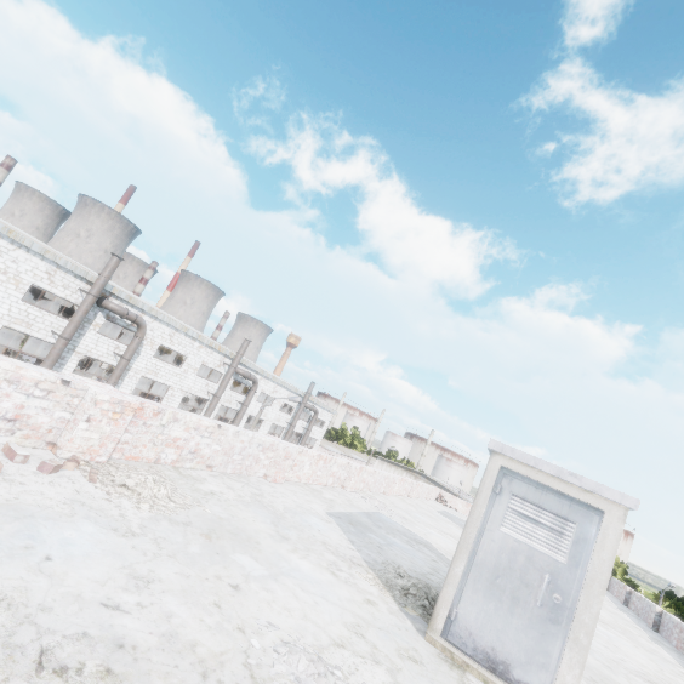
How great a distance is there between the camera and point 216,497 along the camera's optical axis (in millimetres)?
5569

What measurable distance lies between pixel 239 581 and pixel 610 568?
3673 mm

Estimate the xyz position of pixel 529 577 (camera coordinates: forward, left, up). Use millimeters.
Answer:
(4310, -1986, -2517)

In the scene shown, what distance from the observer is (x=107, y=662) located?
2116 mm

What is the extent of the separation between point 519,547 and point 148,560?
3783mm

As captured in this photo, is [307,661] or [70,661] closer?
[70,661]

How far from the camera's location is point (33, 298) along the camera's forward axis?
35013 mm

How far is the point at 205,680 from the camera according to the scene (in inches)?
92.1

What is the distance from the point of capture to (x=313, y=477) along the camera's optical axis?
10.2 m

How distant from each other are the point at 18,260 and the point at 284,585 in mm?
22879

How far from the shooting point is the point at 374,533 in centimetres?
830

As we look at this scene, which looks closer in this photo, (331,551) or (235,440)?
(331,551)

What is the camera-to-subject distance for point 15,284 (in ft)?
63.1

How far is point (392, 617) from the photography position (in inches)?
180

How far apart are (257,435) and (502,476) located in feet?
15.1

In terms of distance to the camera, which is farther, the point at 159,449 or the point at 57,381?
the point at 159,449

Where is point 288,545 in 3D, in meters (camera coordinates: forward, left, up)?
(5.16, 0.72, -2.67)

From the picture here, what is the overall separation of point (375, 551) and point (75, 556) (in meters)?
5.29

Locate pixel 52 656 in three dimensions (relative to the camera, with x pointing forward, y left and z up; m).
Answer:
(1.99, 1.49, -1.61)

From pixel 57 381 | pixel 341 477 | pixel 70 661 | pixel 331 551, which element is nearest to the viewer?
pixel 70 661

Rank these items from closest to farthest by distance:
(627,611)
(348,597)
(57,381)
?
(57,381)
(348,597)
(627,611)

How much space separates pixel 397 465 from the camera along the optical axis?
216ft

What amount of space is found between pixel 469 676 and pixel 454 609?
1.82 feet
